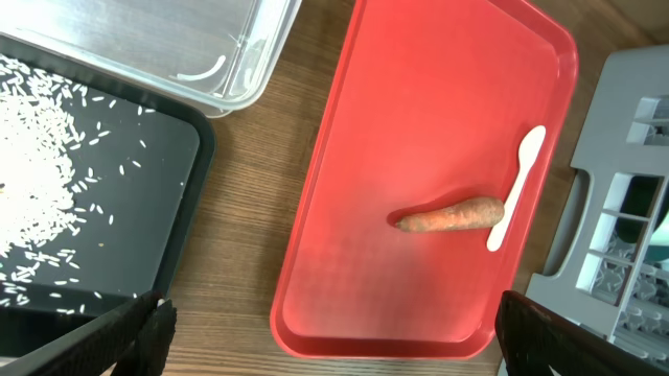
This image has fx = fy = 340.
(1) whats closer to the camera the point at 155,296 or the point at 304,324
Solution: The point at 155,296.
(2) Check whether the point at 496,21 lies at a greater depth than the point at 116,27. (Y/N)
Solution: Y.
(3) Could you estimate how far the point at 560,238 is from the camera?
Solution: Around 17.7 inches.
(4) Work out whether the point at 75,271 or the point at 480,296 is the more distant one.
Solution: The point at 480,296.
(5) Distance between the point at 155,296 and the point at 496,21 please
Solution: Around 16.0 inches.
